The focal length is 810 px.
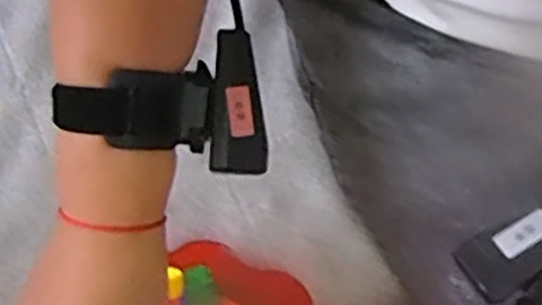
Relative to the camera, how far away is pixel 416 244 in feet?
1.470

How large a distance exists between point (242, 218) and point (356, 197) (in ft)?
0.279

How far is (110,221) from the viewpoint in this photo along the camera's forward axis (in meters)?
0.365

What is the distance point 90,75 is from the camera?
35.1cm

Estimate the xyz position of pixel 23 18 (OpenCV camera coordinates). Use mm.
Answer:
(-177, -95, 564)

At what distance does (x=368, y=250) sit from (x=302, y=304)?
0.067 m

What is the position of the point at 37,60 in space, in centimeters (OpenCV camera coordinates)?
(-16.6, -6.6, 56.5)

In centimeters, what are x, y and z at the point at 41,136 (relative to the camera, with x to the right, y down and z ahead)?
(-16.1, -1.1, 55.4)

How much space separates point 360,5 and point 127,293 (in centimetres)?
19.6

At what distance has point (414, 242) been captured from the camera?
0.447 m

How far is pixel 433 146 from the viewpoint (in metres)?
0.419

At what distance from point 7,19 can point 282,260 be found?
0.258 m

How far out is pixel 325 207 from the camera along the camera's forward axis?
0.526 m

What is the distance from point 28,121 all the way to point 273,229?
0.189 m

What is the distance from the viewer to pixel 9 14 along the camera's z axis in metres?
0.563

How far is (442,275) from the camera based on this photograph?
17.43 inches

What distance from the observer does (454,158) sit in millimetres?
417
